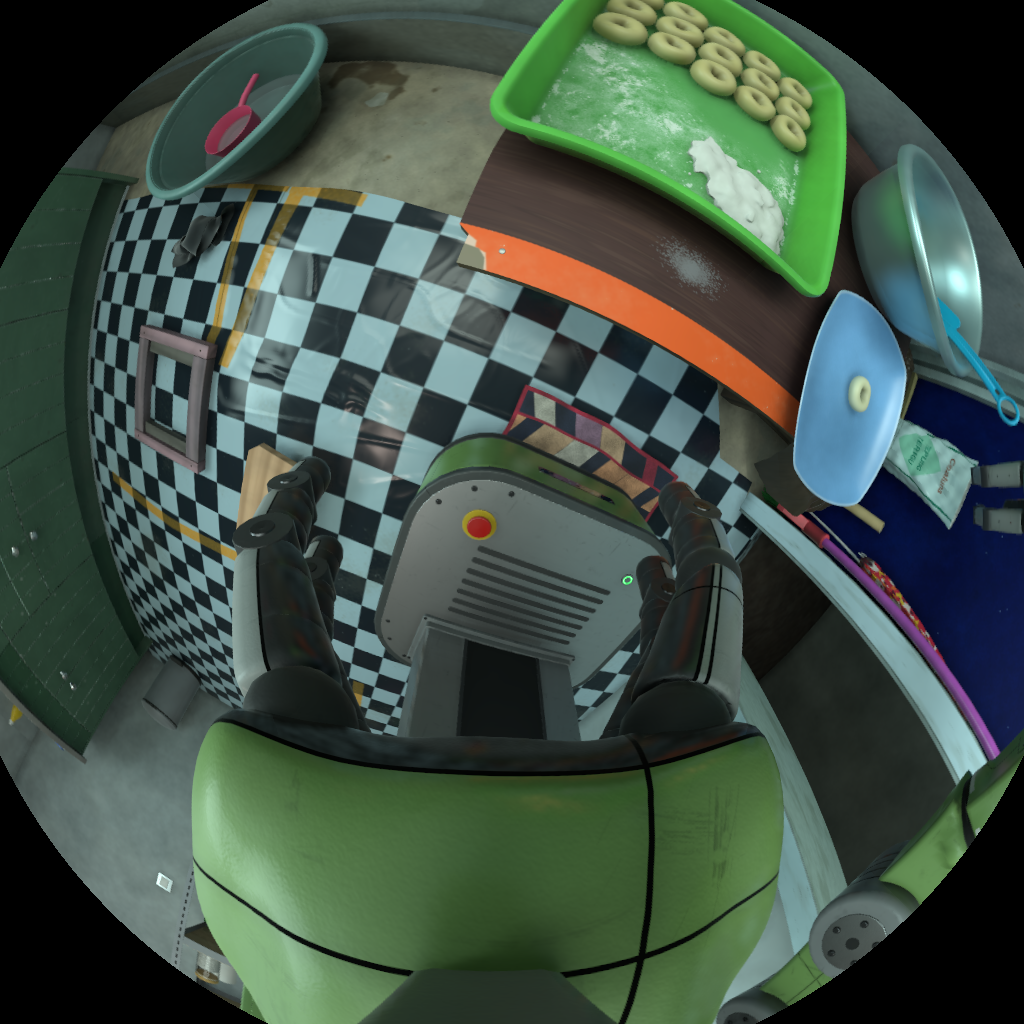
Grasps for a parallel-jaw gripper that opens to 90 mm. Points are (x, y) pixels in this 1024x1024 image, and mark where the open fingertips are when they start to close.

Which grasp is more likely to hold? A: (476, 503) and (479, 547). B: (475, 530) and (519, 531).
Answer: A

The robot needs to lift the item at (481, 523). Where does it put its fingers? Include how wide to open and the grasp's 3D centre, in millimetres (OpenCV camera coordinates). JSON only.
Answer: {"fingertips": [[459, 525], [500, 526]], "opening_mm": 56, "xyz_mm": [-44, 20, 466]}

